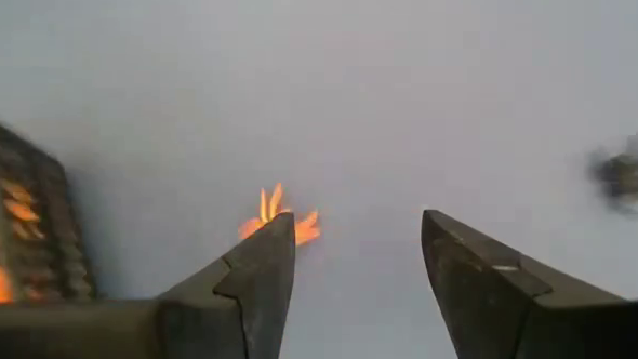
Based on this photo, what's the distance between the spot at pixel (201,256) and the spot at pixel (129,252) (cm)? No need to be exact.
Answer:
3
Measure the straight-line distance from the spot at pixel (600,74) to the spot at pixel (354,213). Use cm. No need to be exact.
Answer:
13
Checking: how far is the spot at pixel (201,256) from my camera right now (cm)? No need to be exact.
Answer:
16
What's the camera depth reading for the spot at pixel (208,93) (cm)? No need to be exact.
Answer:
16
dist the spot at pixel (208,93) to the spot at pixel (96,174) (cm)? No need to be exact.
Answer:
6
How far off is the spot at pixel (520,159) from whoever took this picture (cm)? No need to be exact.
Answer:
16
